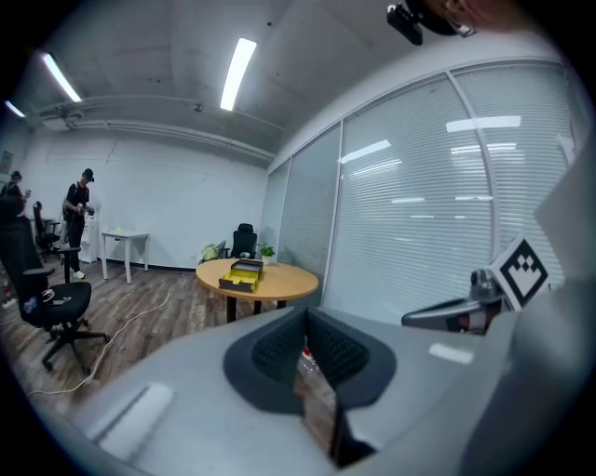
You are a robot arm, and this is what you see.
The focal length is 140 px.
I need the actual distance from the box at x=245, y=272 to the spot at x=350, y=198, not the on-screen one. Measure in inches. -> Just about 39.4 inches.
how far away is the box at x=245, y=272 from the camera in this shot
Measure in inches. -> About 36.3 inches from the camera.
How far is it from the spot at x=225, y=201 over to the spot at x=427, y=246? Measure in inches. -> I get 131.1 inches.
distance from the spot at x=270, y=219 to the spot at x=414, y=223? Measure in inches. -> My estimate is 88.6 inches.
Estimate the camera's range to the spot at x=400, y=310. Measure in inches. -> The spot at x=400, y=310 sits about 26.9 inches away.
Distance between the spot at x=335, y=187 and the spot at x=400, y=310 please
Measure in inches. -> Looks like 43.6 inches.
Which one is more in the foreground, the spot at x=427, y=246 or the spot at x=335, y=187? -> Going with the spot at x=427, y=246.
